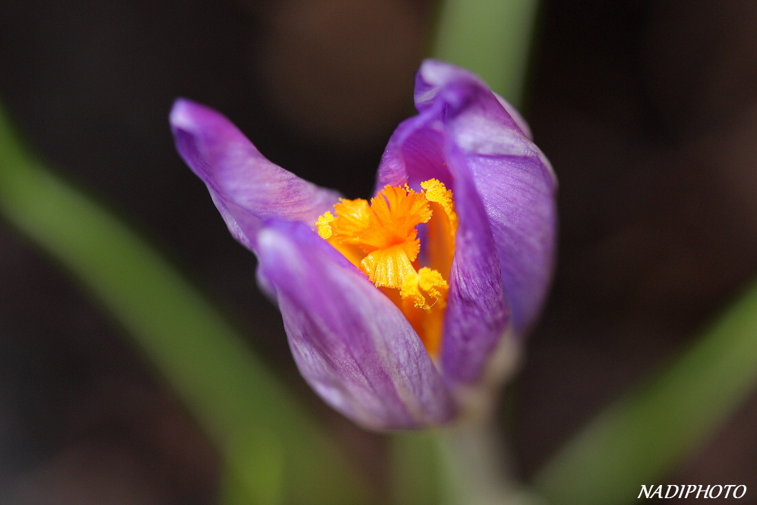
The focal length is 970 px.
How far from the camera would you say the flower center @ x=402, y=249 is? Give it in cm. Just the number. 9.6
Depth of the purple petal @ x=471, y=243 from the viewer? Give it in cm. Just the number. 8.8
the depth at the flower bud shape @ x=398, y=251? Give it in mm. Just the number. 96
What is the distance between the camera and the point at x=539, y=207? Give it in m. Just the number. 0.093
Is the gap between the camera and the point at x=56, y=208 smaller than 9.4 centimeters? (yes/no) no
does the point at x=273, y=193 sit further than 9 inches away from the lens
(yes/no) no
